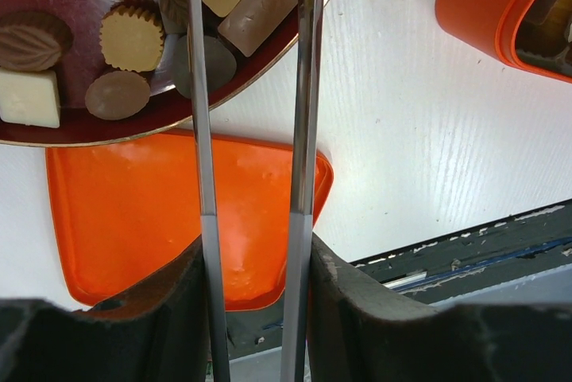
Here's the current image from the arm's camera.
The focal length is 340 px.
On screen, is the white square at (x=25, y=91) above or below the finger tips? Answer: above
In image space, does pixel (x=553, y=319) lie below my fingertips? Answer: yes
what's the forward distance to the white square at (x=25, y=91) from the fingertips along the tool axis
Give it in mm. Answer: 65
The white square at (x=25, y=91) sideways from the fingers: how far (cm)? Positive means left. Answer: 11.4
